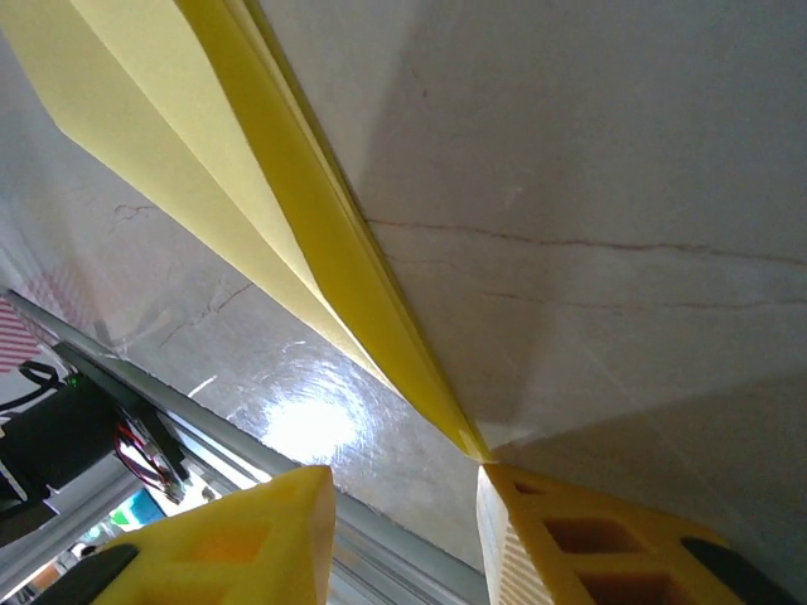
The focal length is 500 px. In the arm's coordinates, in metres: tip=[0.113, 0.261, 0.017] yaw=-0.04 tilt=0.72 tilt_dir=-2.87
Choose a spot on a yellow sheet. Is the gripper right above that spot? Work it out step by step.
Yellow sheet: pixel (172, 91)
Going straight down, the gripper lands at: (439, 453)
Offset right in the image ≈ -0.059 m
Offset up in the image ≈ 0.062 m
Image right, in the arm's axes = (cos(yaw), sin(yaw)) = (cos(-0.04), sin(-0.04)) = (0.999, -0.040)
Image up, in the arm's axes = (-sin(yaw), cos(yaw)) = (0.040, 0.999)
Move = offset right × image right + offset up × image up = -0.059 × (0.999, -0.040) + 0.062 × (0.040, 0.999) = (-0.056, 0.064) m
Goal = tip + move = (0.113, 0.261) + (-0.056, 0.064) = (0.057, 0.325) m
Distance to move = √((-0.056)² + 0.064²) = 0.085 m
Lined up (within 0.02 m)? 0.085 ≥ 0.02, so no
